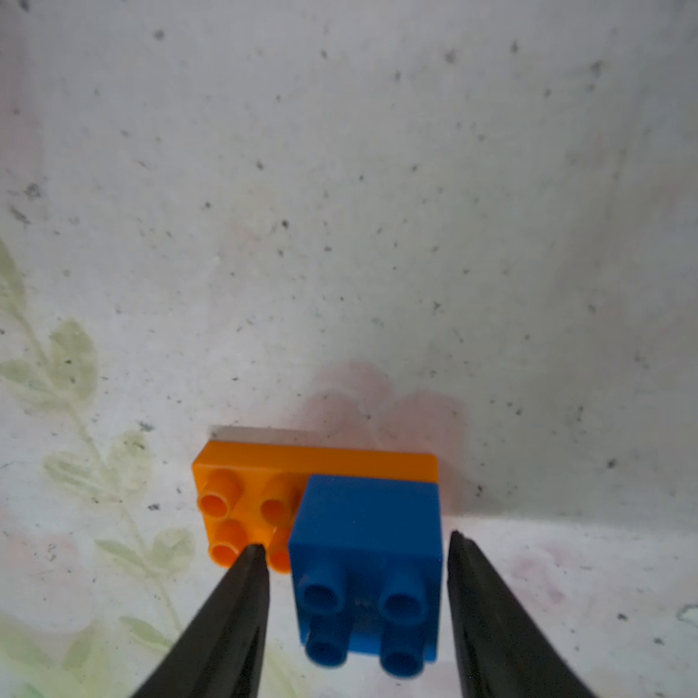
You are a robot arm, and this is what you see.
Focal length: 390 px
Seen from the wrist camera, is moving the small blue lego brick at column 366, row 536 toward the orange brick at column 249, row 478 a move to the right or to the left?
Left

Would the fingertips end up short of the orange brick at column 249, row 478 if the gripper moved forward exactly 30 millimetres?
No

The gripper should line up with the orange brick at column 249, row 478. Does that mean moving down or up in the image?
Up

